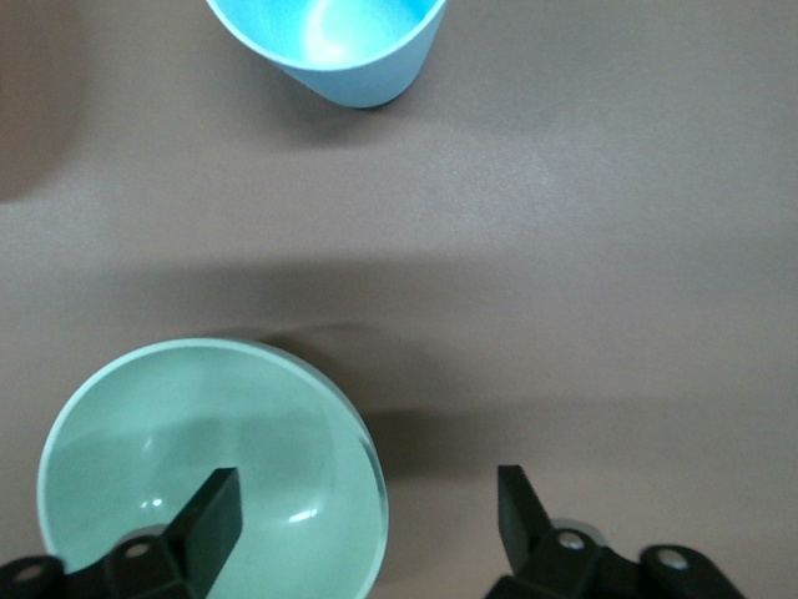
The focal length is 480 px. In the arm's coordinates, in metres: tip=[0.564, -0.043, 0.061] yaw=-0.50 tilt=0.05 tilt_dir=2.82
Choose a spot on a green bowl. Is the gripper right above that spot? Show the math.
Green bowl: pixel (188, 463)
Where the gripper would land: (376, 448)
Gap right in the picture ≈ -0.094 m
Gap up in the picture ≈ -0.025 m
Picture right, in the arm's axes = (cos(yaw), sin(yaw)) = (cos(-0.50), sin(-0.50)) = (0.878, -0.479)
Picture up, in the arm's axes = (-sin(yaw), cos(yaw)) = (0.479, 0.878)
Move = gap right × picture right + gap up × picture up = -0.094 × (0.878, -0.479) + (-0.025) × (0.479, 0.878) = (-0.095, 0.023) m
New position = tip + move = (0.564, -0.043) + (-0.095, 0.023) = (0.469, -0.020) m
Length of the move = √((-0.095)² + 0.023²) = 0.098 m
Lined up (within 0.02 m)? 0.098 ≥ 0.02, so no
